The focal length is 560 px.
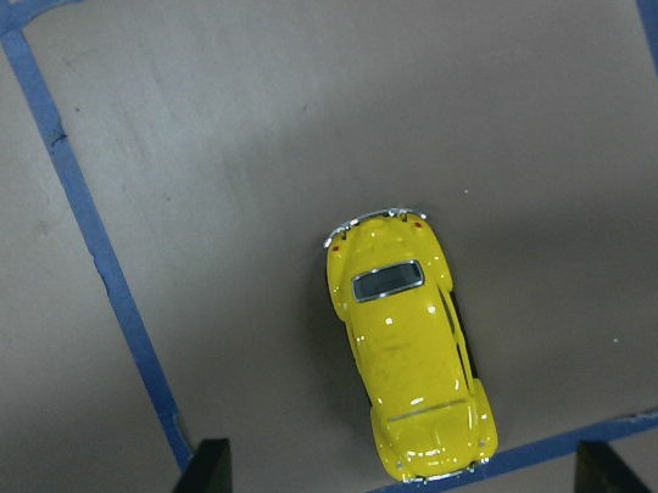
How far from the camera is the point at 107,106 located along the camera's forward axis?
0.23m

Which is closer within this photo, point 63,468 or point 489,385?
point 489,385

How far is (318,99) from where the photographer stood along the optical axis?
0.739 feet

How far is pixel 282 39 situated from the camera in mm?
223

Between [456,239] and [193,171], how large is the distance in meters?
0.11

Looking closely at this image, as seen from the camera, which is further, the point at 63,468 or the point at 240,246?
the point at 63,468

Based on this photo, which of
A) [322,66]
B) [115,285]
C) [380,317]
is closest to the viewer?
[380,317]

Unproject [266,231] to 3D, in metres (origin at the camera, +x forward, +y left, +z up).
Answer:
(0.235, 0.026, 0.006)

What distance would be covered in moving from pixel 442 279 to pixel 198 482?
0.12 m

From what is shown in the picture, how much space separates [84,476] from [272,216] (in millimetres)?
149

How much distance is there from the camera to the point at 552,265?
0.735 feet

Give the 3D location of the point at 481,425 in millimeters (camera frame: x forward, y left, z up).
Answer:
(212, -58, -68)

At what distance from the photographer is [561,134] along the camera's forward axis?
0.22m

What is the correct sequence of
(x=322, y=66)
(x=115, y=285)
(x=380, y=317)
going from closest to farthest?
(x=380, y=317), (x=322, y=66), (x=115, y=285)

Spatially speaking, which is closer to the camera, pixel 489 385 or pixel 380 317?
pixel 380 317

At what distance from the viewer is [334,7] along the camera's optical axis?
0.720 feet

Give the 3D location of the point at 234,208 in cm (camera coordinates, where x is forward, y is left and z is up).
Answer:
(23.5, 3.9, 1.6)

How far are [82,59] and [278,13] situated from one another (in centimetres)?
8.2

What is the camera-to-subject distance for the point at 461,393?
20.5cm

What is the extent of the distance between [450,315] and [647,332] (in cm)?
8.8

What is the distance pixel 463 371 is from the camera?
8.09 inches

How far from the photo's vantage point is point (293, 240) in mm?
235

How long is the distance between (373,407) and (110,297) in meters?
0.12
